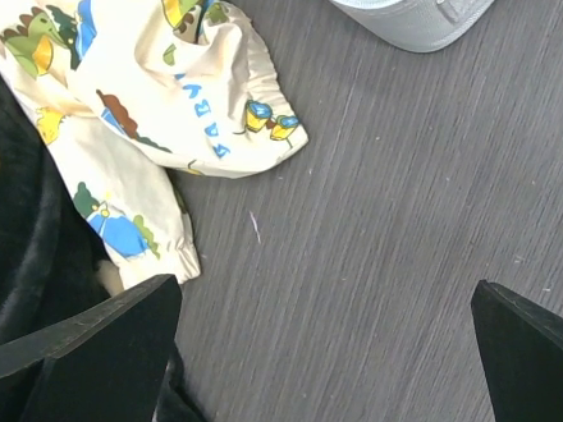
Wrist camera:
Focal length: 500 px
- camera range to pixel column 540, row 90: 10.5 inches
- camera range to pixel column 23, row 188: 15.0 inches
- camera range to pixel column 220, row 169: 13.6 inches
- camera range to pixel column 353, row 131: 13.0 inches
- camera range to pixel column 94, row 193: 14.6 inches
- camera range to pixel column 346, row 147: 13.1 inches
